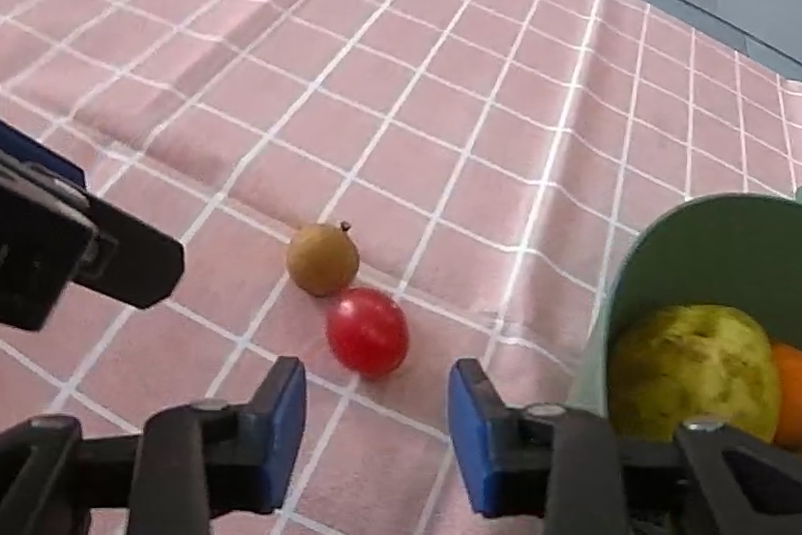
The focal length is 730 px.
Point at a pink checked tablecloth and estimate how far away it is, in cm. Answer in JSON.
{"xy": [293, 15], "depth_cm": 37.6}
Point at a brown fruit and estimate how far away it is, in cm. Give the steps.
Position in the image: (322, 259)
Endpoints: (323, 222), (323, 298)
Size in pixels = 298 - 222 = 76 px
Real size ≈ 2.6 cm
Depth = focal length * real size / size in pixels = 730 * 2.6 / 76 = 25.0 cm
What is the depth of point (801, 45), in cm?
150.9
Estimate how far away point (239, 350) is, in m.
0.233
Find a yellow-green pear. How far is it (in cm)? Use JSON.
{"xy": [697, 374], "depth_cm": 18.8}
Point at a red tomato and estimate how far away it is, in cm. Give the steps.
Position in the image: (367, 330)
Endpoints: (327, 310), (407, 353)
Size in pixels = sqrt((407 - 327)^2 + (353 - 310)^2) = 91 px
Real size ≈ 2.9 cm
Depth = focal length * real size / size in pixels = 730 * 2.9 / 91 = 23.3 cm
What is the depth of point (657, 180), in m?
0.356
